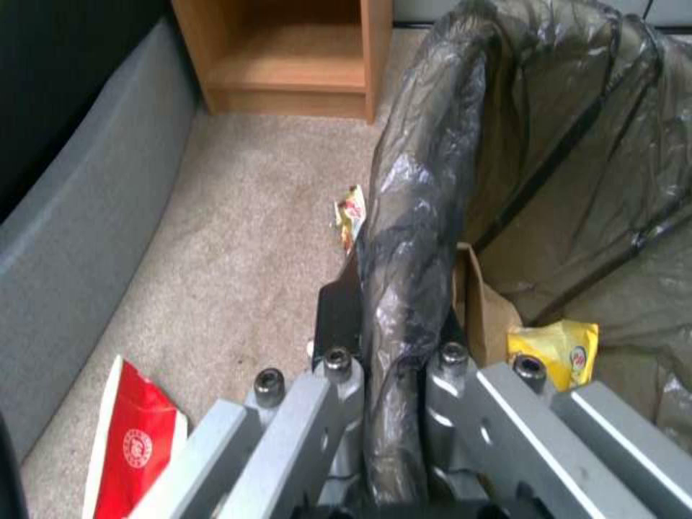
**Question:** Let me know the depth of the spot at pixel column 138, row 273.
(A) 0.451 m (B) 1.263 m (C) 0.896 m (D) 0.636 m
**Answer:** D

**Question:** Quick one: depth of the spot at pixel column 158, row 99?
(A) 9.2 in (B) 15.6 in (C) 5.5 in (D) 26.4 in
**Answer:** D

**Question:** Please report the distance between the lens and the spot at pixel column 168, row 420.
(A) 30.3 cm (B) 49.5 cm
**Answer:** B

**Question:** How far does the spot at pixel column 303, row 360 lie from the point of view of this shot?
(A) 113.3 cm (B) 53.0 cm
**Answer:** B

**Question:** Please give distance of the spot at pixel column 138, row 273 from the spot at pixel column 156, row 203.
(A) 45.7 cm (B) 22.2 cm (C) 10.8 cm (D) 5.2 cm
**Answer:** C

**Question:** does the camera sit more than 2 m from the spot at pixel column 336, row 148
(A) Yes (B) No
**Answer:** B

